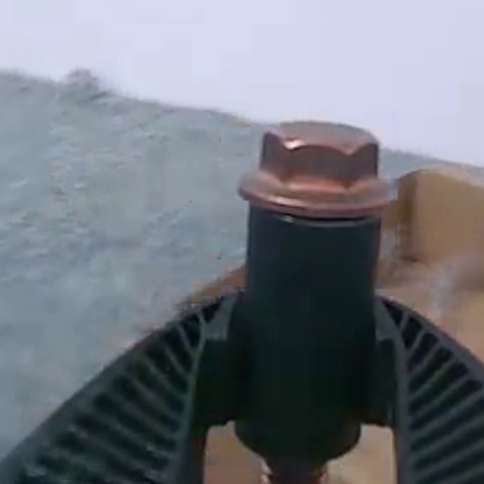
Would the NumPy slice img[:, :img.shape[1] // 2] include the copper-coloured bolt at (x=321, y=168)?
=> No.
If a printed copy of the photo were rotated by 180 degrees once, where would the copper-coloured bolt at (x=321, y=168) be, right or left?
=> Left.
